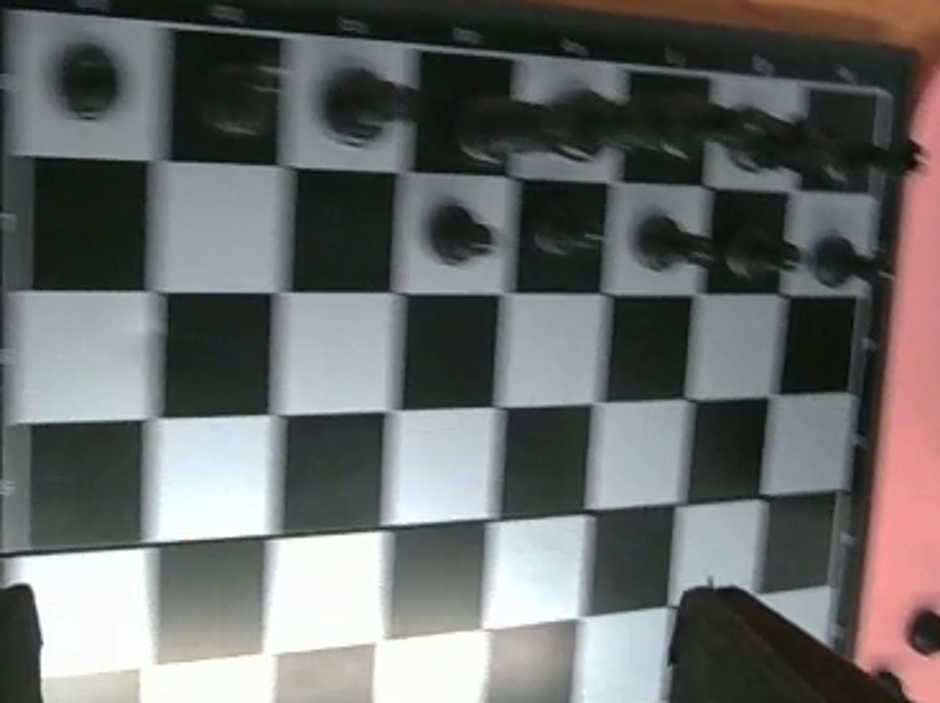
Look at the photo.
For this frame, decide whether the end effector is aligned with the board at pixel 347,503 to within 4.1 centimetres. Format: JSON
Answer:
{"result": false}
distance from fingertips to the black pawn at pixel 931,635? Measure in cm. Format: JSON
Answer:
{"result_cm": 34.0}
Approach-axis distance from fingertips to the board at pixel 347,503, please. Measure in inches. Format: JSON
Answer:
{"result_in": 5.7}
